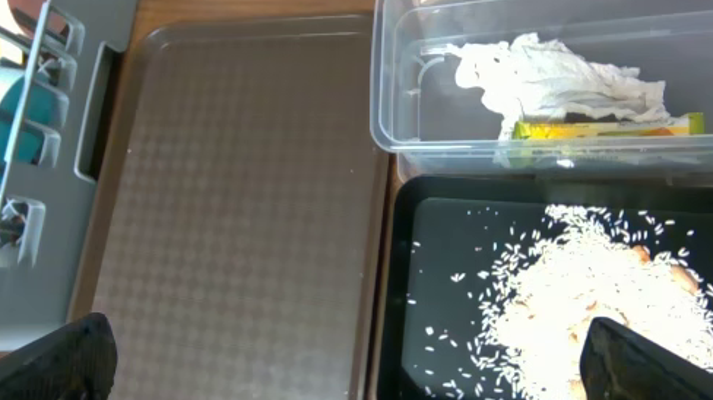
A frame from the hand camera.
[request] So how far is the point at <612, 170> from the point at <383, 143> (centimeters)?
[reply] 17.3 centimeters
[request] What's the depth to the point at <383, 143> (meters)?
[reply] 0.317 meters
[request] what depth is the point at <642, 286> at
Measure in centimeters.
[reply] 34.8 centimeters
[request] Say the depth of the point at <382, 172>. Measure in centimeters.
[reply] 41.3 centimeters
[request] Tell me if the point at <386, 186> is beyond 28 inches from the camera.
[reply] nope
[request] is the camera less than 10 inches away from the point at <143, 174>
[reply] nope
